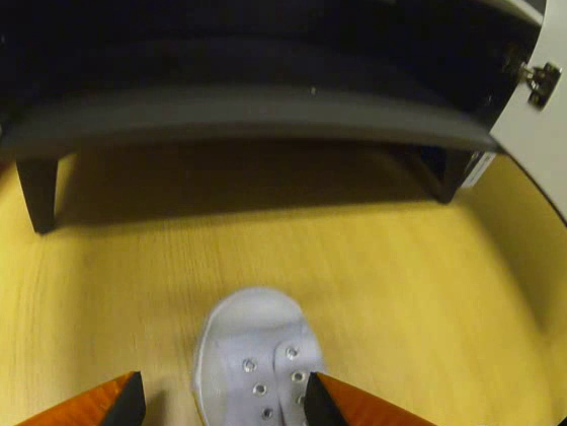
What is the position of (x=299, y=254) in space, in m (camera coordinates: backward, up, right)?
(-0.309, -0.044, 0.016)

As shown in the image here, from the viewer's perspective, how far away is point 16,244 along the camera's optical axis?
0.240 m

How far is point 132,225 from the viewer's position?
28.7cm

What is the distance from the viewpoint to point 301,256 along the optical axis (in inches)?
12.10

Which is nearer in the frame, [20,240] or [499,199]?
[20,240]

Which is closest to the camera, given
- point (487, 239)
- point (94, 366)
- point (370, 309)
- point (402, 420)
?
point (402, 420)

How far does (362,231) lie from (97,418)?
315 mm

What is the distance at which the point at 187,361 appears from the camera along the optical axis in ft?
0.695

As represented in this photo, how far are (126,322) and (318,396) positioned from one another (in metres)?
0.171

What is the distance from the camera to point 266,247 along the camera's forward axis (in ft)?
1.001

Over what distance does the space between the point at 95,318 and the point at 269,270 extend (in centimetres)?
16.1

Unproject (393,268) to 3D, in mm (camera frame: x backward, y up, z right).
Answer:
(-326, -63, 118)

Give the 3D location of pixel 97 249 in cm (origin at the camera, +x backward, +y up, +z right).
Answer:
(-26.1, -3.5, -17.0)

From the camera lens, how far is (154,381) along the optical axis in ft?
0.638

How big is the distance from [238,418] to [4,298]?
237 millimetres

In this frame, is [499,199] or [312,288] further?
[499,199]

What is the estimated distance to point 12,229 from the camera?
249mm

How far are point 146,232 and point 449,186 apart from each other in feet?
1.293

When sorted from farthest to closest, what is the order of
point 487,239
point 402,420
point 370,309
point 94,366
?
point 487,239
point 370,309
point 94,366
point 402,420

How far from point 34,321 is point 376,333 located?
0.303 m

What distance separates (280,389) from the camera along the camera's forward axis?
17.0cm

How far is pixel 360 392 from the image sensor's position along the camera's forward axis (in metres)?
0.126

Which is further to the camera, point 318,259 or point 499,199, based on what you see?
point 499,199
